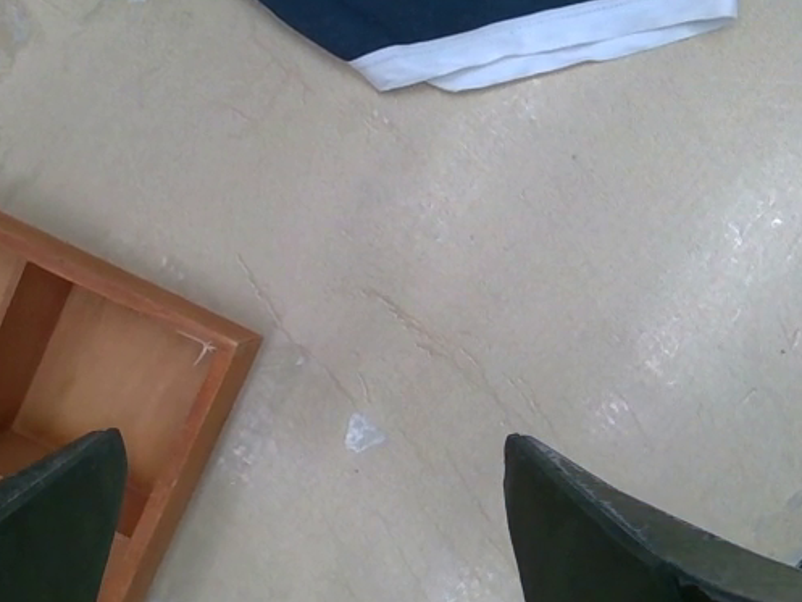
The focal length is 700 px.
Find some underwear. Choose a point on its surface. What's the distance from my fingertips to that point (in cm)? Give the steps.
Where the fingertips would meet: pixel (311, 449), depth ≈ 14.8 cm
Underwear: pixel (459, 16), depth ≈ 29.0 cm
Forward = object depth - fingertip depth = 29.0 - 14.8 = 14.2 cm
Right of the fingertips ≈ 5.4 cm
Down from the fingertips ≈ -15.7 cm
Total distance = √(forward² + right² + down²) = √(14.2² + 5.4² + (-15.7)²) = 21.8 cm
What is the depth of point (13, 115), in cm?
31.1
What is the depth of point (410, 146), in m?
0.299
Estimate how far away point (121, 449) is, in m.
0.148
